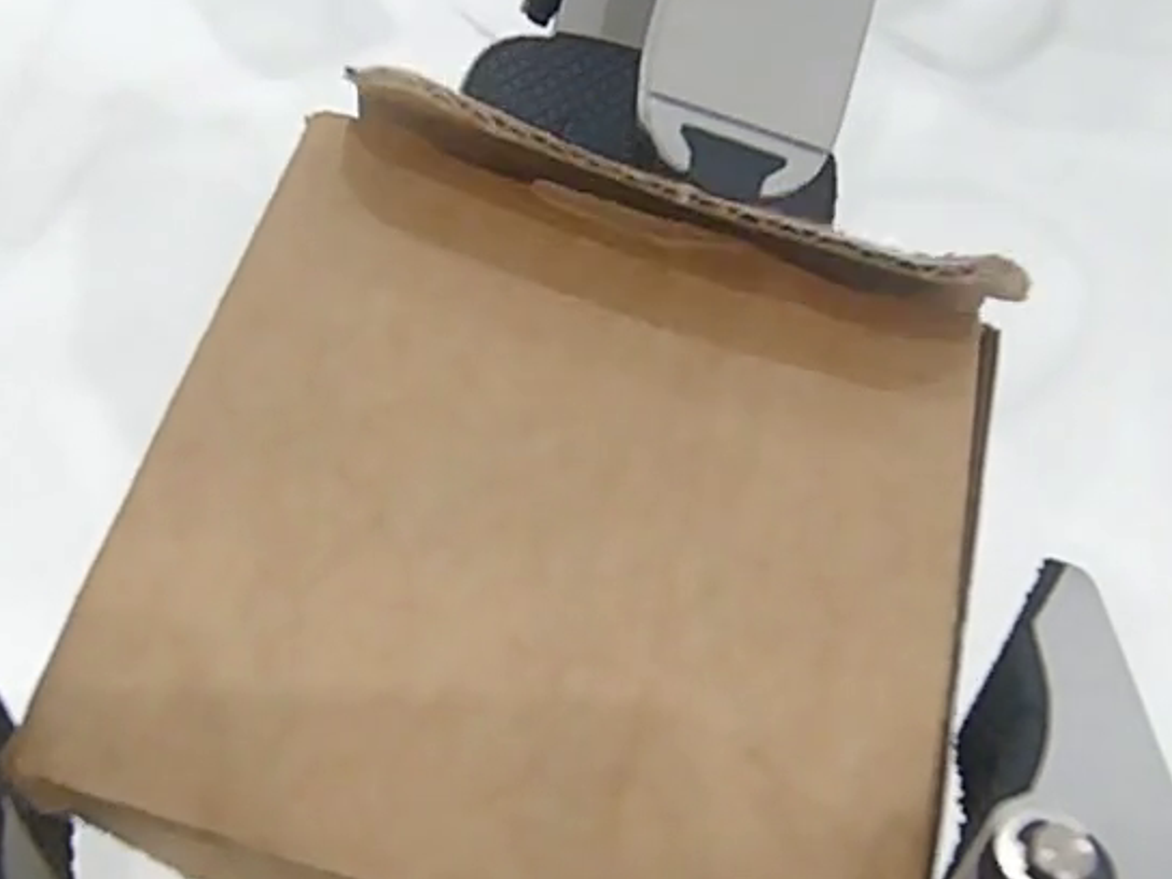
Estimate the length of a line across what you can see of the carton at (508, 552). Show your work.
Physical span: about 8.1 cm
Edge pixels: (159, 430), (952, 708)
Apparent span = sqrt((952 - 159)^2 + (708 - 430)^2) = 840 px
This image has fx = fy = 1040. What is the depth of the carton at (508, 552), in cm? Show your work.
Distance from the camera = focal length * physical span / apparent span = 1040 * 8.1 / 840 = 10.0 cm
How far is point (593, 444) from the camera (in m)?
0.104
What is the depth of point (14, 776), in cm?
8.7
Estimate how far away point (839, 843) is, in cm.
9.0
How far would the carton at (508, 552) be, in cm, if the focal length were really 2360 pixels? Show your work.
Distance from the camera = focal length * physical span / apparent span = 2360 * 8.1 / 840 = 22.8 cm
